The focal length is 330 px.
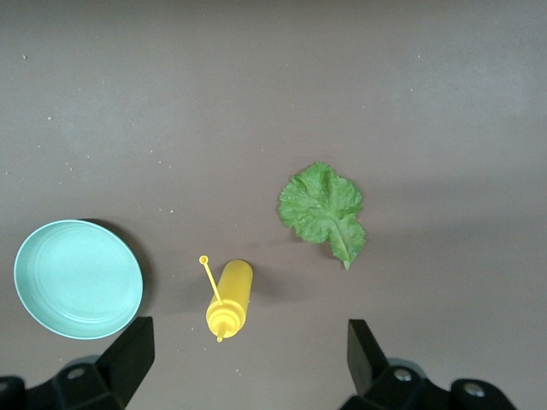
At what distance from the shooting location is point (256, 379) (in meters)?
0.57

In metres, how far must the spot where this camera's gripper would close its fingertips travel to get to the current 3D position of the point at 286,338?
0.42

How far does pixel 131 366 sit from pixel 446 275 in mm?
525

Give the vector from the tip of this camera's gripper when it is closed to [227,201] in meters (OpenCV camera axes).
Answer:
(-0.063, -0.068, 0.345)

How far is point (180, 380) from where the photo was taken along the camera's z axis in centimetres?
57.0

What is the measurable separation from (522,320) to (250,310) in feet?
1.48

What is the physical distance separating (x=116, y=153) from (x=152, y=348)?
417 mm

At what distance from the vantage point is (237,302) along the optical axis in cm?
40.1

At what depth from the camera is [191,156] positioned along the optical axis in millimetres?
496

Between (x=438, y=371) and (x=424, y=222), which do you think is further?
(x=438, y=371)

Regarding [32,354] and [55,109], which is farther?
[32,354]

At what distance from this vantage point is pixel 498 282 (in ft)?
1.75

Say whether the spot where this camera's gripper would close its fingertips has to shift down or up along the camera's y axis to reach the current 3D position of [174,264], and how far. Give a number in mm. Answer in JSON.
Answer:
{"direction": "down", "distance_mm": 33}

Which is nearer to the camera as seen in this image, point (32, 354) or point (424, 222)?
point (424, 222)

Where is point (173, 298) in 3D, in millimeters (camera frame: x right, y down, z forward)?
(-168, 151, 541)

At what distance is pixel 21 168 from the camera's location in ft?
1.64

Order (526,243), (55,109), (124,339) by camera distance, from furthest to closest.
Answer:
(526,243) → (55,109) → (124,339)

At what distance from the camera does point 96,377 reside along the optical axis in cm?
10.7

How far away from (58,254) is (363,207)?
19.10 inches

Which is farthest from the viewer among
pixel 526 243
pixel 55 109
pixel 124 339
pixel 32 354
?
pixel 32 354

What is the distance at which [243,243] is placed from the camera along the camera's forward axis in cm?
52.2

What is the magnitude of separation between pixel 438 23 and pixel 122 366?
0.54 meters

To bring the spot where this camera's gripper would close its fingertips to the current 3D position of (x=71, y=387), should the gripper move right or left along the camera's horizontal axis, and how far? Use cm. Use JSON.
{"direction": "left", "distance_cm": 5.0}

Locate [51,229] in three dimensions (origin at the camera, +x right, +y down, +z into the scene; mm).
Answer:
(-343, 35, 501)

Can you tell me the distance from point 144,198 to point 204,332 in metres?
0.24

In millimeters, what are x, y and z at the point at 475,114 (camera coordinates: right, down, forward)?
(294, -136, 482)

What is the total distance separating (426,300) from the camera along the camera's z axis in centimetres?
53.9
